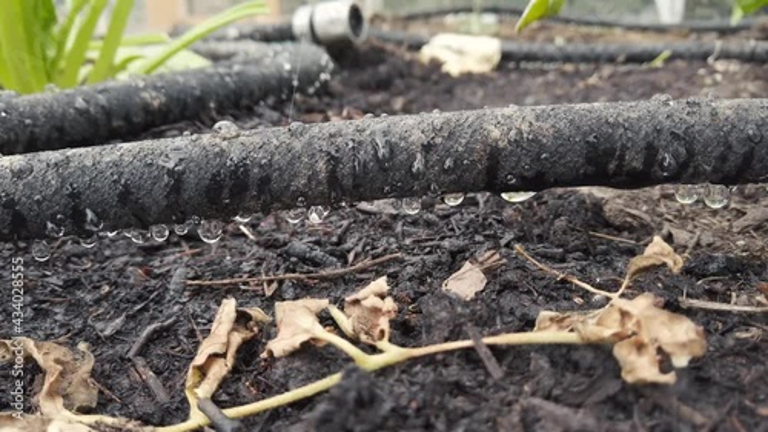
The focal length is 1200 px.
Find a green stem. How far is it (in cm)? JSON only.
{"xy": [261, 405], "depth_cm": 23.1}
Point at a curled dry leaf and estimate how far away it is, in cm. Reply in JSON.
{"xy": [635, 335], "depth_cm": 21.6}
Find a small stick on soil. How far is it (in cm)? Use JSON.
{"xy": [300, 275], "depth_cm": 27.9}
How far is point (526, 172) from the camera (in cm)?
26.5
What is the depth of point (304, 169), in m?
0.264
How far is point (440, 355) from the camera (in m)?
0.229
